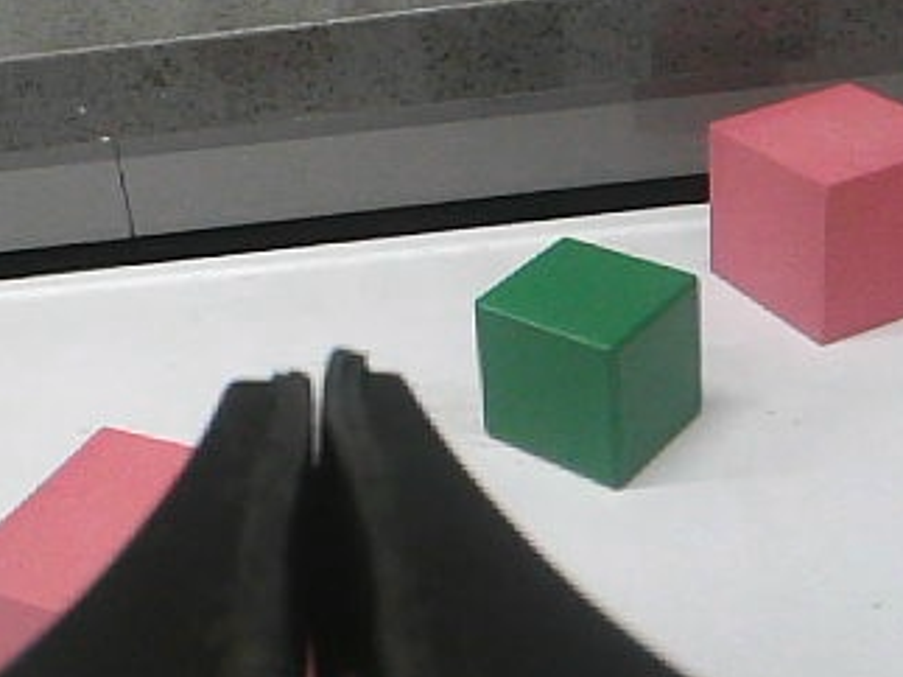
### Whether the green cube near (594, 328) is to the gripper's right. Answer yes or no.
yes

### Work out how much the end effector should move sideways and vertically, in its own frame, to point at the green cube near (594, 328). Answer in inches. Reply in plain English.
To center the green cube near (594, 328) on the tool axis, the gripper moves 3.3 in right and 4.4 in down.

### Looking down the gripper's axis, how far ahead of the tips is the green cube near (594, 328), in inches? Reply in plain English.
The fingertips would come level with the green cube near (594, 328) after a forward move of 9.8 in.

